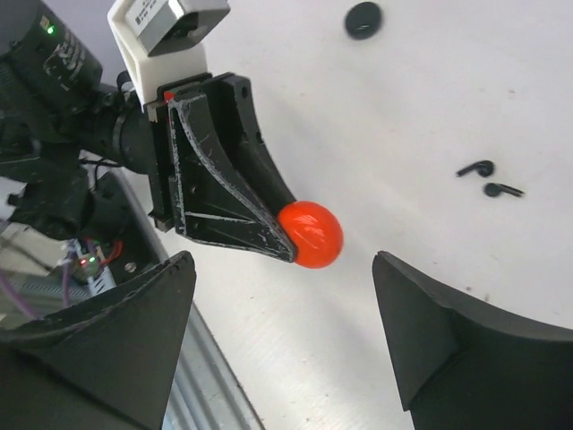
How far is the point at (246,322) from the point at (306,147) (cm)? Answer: Close to 21.6 cm.
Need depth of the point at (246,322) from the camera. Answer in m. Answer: 0.381 m, roughly.
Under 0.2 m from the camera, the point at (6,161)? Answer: No
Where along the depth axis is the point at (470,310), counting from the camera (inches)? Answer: 3.3 in or so.
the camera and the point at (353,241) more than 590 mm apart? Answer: No
